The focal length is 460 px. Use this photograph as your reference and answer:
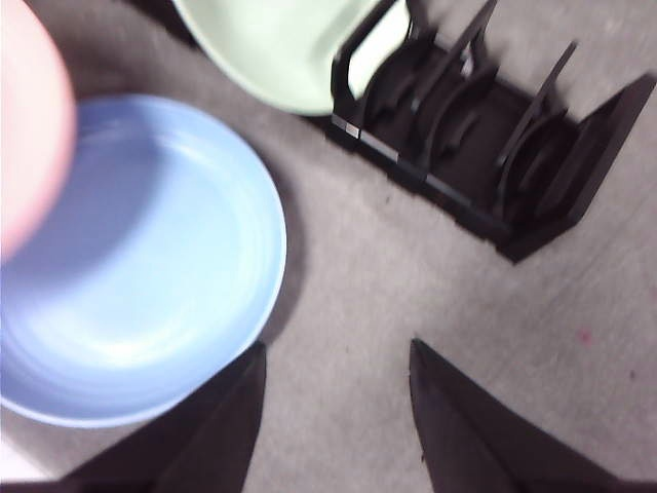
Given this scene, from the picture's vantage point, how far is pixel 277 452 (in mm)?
272

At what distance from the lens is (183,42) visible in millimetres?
351

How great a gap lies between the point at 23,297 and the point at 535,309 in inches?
12.70

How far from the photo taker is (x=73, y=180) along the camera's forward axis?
31.0 cm

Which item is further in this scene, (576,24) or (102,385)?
(576,24)

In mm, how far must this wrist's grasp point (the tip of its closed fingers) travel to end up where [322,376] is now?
173

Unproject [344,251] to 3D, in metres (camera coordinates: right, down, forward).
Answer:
(0.005, 0.004, 0.314)

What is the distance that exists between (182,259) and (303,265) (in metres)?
0.078

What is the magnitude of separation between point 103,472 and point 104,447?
0.234m

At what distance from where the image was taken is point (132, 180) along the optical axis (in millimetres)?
310

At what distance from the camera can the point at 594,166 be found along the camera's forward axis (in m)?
0.261

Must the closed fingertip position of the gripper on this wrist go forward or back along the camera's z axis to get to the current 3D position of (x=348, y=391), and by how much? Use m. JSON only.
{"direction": "forward", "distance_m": 0.163}

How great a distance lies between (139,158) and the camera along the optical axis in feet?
1.028

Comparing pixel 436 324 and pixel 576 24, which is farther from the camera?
pixel 576 24

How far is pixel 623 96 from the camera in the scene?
290mm

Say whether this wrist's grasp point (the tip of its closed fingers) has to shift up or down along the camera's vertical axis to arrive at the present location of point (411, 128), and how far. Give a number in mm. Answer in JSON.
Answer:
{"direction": "up", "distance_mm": 101}

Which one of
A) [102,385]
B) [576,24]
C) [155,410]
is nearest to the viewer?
[155,410]

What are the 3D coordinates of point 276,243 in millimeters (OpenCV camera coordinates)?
(-37, -1, 284)

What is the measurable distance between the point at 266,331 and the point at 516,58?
0.294m

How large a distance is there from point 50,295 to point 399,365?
21.8 cm

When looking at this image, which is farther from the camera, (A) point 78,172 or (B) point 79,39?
(B) point 79,39

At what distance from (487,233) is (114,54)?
0.985ft

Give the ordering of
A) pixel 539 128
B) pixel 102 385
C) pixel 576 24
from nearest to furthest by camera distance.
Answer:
pixel 102 385
pixel 539 128
pixel 576 24

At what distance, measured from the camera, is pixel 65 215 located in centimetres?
30.2

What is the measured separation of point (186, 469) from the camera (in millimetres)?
74

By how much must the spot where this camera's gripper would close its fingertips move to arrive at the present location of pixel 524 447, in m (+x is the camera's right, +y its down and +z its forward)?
(0.028, 0.002, -0.051)

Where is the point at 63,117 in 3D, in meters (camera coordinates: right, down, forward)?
(-0.151, -0.070, 0.256)
